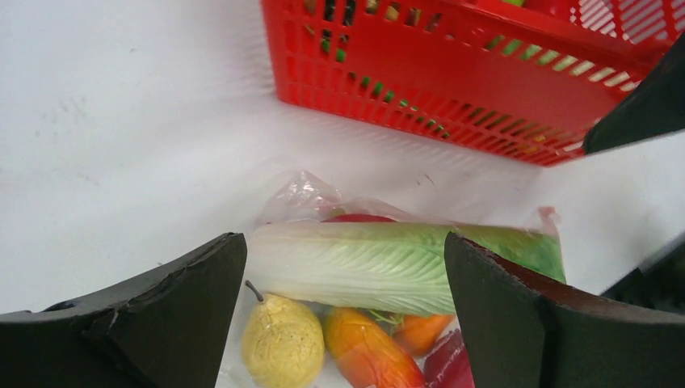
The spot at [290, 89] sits 0.381 metres from the camera.
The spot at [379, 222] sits 0.307 metres from the camera.
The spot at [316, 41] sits 0.287 metres from the camera.
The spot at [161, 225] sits 0.367 metres from the camera.
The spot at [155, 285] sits 0.084 metres from the camera.
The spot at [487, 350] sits 0.101 metres from the camera.
